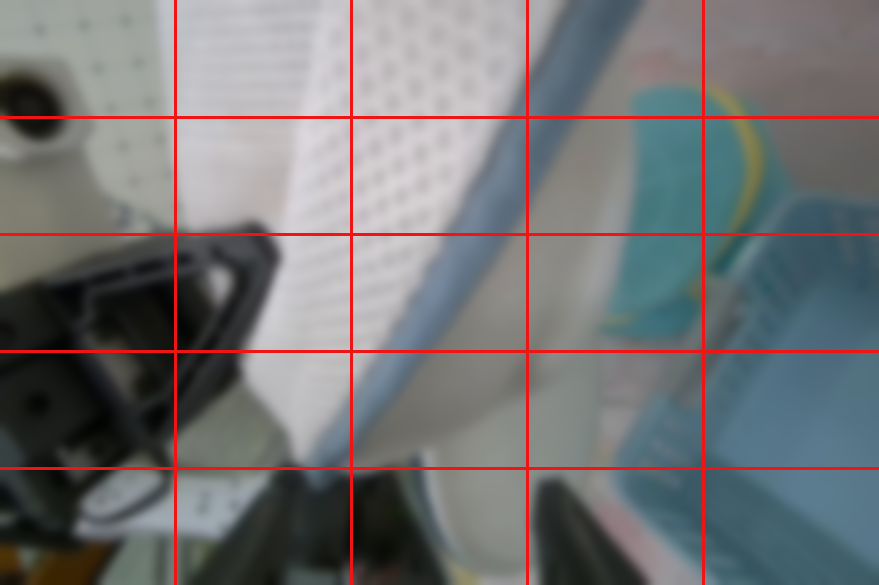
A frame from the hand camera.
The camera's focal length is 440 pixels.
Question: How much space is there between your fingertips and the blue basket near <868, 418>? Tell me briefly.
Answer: Around 32.7 centimetres, I'd say.

